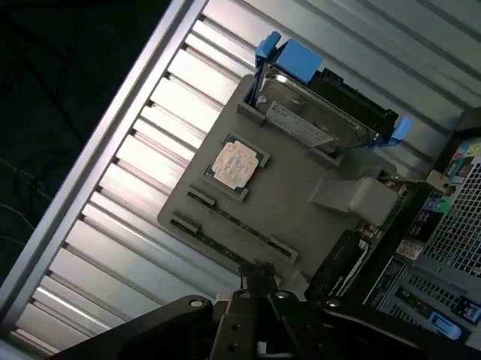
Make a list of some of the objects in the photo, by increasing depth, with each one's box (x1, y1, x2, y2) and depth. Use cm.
1. hard drive: [254, 62, 398, 154], 21.3 cm
2. computer processor chip: [211, 140, 259, 190], 33.4 cm
3. green RAM stick: [188, 191, 297, 261], 33.6 cm
4. green RAM stick: [171, 220, 250, 265], 33.8 cm
5. gray plastic tray: [158, 76, 356, 278], 34.9 cm

